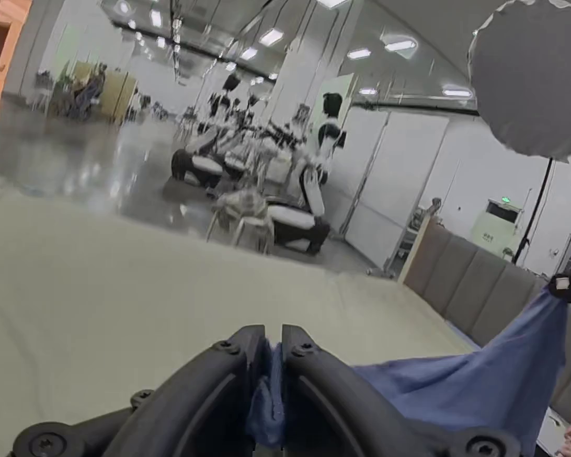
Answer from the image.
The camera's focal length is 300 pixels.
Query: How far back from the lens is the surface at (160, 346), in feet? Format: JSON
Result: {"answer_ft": 1.7}
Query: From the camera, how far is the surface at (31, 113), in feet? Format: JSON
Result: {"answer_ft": 13.8}
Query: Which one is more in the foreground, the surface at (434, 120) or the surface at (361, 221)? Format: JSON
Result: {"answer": "surface at (434, 120)"}
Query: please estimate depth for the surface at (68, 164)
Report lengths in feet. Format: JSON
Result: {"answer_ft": 8.8}
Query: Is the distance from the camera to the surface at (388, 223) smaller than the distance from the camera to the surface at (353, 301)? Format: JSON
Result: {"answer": false}
